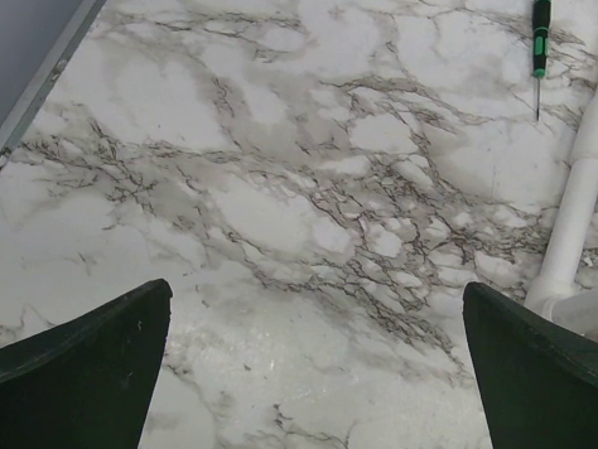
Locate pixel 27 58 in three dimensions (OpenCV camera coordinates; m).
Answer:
(-0.231, -0.142, 0.440)

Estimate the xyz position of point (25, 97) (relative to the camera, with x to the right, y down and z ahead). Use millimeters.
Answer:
(-223, -104, 422)

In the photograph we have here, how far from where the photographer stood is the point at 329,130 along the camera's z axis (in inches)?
16.47

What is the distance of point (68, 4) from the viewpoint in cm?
46.9

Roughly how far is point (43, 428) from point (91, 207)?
31.4 cm

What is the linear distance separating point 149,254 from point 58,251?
63 millimetres

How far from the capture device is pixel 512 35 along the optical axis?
47.2cm

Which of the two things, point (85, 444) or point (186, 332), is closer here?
point (85, 444)

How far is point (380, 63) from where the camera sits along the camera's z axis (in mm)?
447

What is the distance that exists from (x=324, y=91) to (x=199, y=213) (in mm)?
153

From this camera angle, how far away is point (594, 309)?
27.7 cm

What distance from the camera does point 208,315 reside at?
35.7 centimetres

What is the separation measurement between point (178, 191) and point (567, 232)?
1.001ft

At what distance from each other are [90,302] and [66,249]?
4.4 cm

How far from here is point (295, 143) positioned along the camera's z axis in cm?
41.2

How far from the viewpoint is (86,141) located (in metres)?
0.398

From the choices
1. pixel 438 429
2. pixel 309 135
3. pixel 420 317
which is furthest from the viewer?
pixel 309 135

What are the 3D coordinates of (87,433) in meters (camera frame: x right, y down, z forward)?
(-0.043, 0.043, 0.104)

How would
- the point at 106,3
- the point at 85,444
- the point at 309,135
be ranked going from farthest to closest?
the point at 106,3, the point at 309,135, the point at 85,444

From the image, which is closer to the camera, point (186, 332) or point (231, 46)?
point (186, 332)

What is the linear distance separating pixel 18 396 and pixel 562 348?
9.5cm

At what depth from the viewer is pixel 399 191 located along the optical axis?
403 millimetres
